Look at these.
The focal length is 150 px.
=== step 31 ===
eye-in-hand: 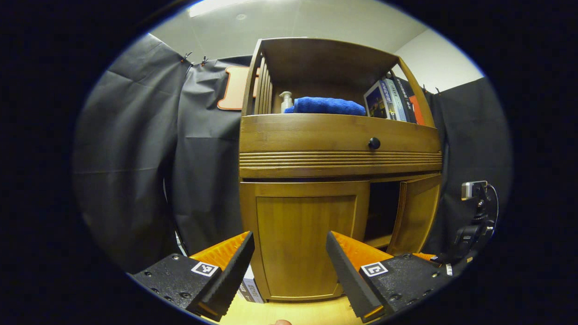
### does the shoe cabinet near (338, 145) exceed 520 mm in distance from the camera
no

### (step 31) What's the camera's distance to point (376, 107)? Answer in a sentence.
The depth is 496 mm.

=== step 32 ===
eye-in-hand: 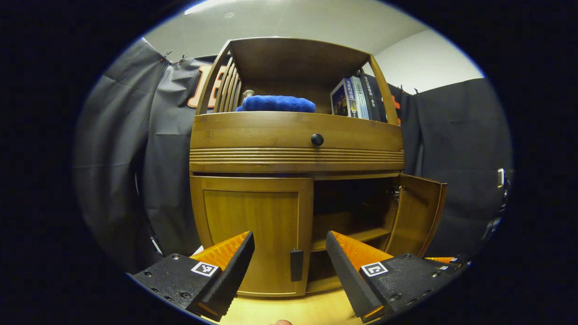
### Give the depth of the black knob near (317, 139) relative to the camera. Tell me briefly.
Close to 284 mm.

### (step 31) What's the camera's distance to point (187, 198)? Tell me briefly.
About 495 mm from the camera.

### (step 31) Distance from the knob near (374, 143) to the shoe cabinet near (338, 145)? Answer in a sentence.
It comes to 77 mm.

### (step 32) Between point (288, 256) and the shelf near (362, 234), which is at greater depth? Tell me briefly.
The shelf near (362, 234), by depth.

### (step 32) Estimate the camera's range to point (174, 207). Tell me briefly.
Around 493 mm.

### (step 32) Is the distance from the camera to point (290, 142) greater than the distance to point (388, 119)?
no

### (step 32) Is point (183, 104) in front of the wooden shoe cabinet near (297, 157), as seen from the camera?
no

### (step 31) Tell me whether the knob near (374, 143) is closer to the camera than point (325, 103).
yes

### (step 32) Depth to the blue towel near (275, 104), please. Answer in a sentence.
It's roughly 318 mm from the lens.

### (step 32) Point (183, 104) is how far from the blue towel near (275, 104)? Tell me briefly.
About 585 mm.

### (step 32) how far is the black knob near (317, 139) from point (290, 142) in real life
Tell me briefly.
About 54 mm apart.

